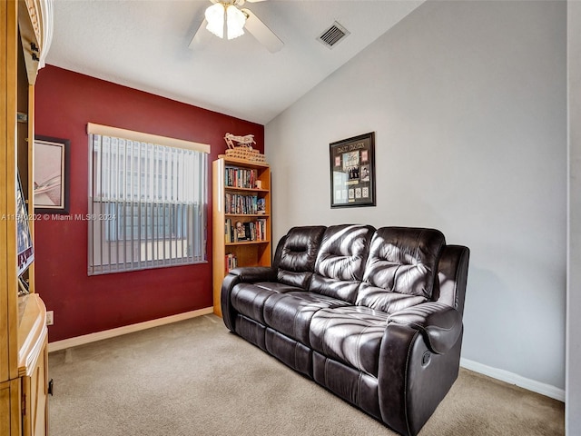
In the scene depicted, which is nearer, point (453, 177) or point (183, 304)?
point (453, 177)

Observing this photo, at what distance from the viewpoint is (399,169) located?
266cm

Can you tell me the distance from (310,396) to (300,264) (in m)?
1.24

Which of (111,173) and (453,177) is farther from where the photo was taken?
(111,173)

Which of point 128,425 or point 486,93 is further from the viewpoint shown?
point 486,93

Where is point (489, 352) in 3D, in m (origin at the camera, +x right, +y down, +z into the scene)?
(1.46, 0.99, 2.13)

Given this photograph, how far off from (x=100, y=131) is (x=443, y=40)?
10.4 ft

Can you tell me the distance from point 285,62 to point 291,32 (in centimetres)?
38

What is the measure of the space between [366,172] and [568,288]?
1859 mm

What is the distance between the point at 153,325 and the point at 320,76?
10.8 feet

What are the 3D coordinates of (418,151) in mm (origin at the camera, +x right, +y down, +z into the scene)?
(1116, -584, 2541)

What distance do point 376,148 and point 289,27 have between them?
1.33 metres

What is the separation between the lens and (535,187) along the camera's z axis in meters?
1.94

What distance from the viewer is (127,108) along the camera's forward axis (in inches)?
117

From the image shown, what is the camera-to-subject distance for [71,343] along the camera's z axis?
2.61 metres

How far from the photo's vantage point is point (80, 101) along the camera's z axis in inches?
107

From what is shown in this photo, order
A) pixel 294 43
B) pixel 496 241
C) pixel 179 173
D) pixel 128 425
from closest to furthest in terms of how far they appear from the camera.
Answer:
pixel 128 425 < pixel 496 241 < pixel 294 43 < pixel 179 173

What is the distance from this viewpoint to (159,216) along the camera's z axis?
10.3 ft

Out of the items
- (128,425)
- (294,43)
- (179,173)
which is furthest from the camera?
(179,173)

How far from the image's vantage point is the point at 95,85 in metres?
2.80

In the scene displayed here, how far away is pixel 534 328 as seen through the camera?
76.4 inches

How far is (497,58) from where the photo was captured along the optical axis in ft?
6.89

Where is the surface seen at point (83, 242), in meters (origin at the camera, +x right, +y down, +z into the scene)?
(-1.93, 0.22, 2.71)
